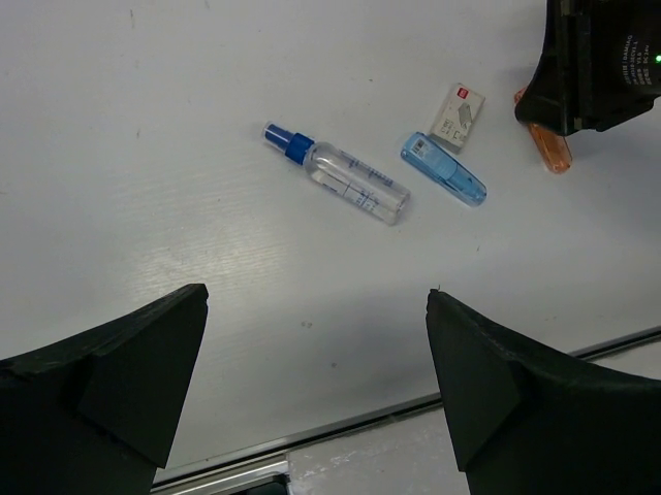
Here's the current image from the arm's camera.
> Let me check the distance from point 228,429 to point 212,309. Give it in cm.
9.5 cm.
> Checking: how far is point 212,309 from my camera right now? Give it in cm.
32.6 cm.
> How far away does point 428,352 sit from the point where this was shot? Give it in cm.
34.3 cm.
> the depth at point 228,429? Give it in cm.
31.9 cm.
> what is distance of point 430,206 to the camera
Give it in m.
0.355 m.
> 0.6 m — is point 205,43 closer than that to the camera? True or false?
True.
